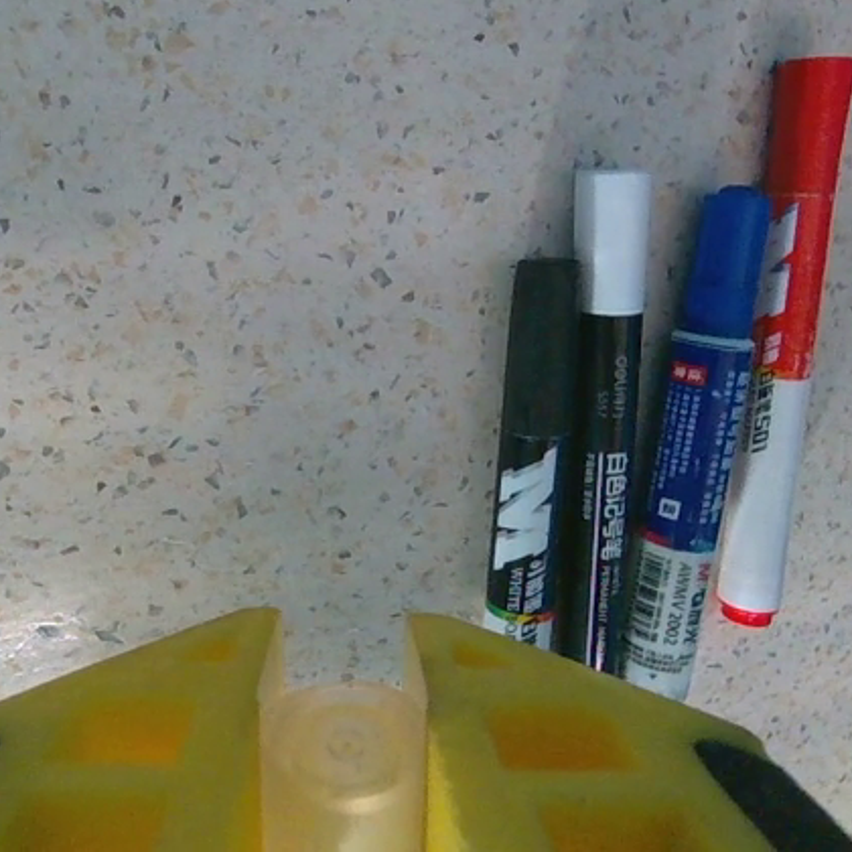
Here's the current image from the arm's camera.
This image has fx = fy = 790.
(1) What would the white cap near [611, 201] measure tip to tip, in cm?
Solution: 3.0 centimetres
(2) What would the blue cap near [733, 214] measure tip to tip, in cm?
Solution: 3.4 centimetres
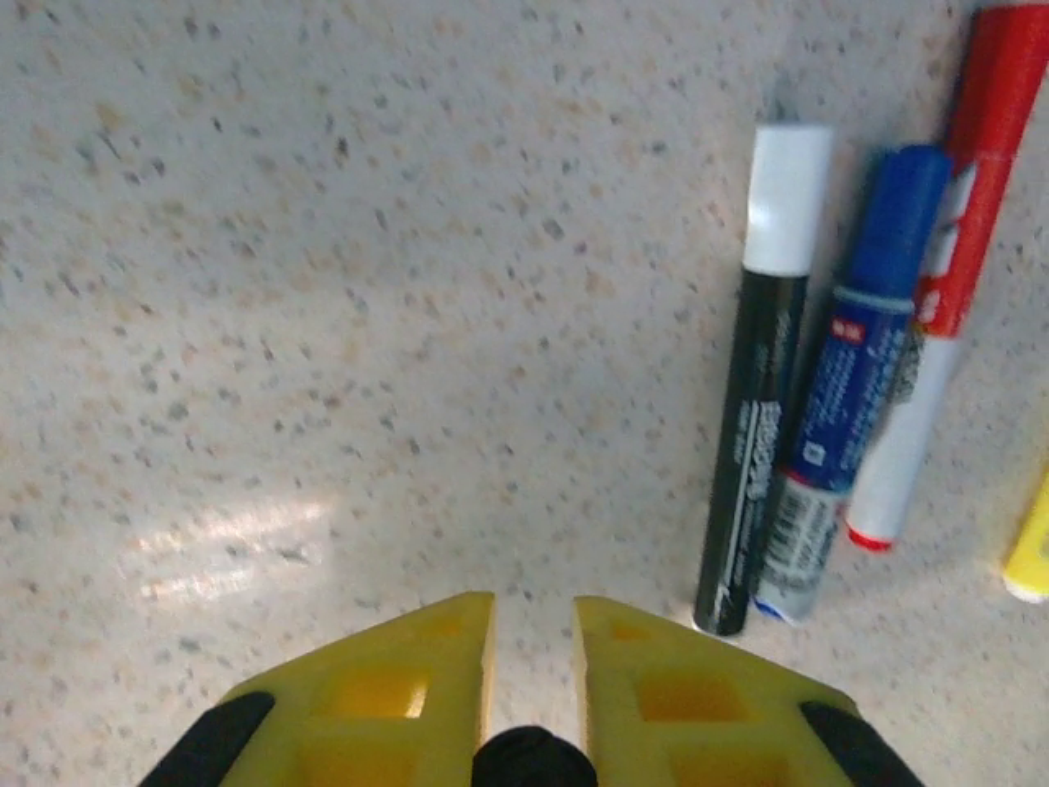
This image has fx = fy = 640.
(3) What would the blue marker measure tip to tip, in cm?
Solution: 12.6 centimetres
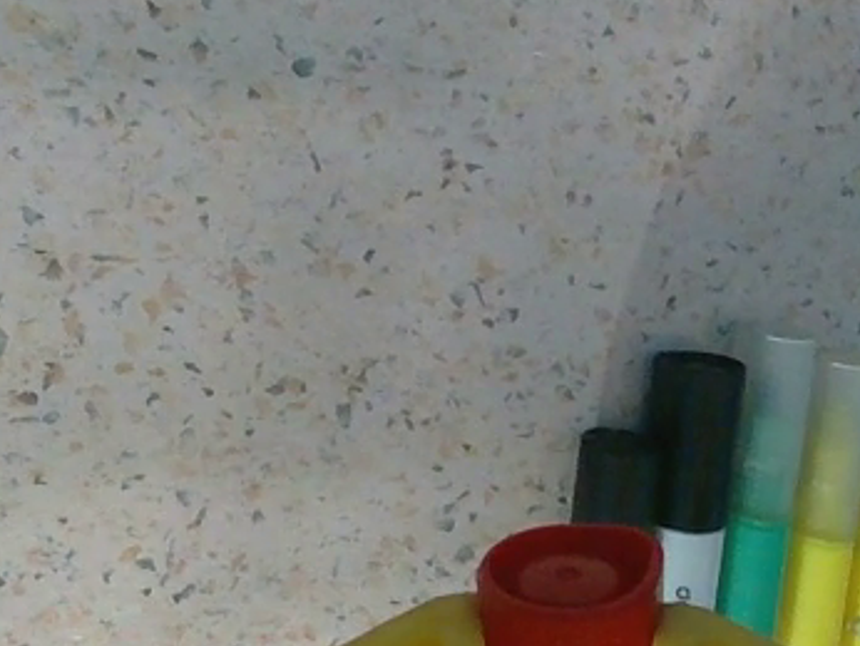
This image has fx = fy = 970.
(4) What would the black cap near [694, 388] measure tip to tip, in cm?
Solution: 3.3 centimetres
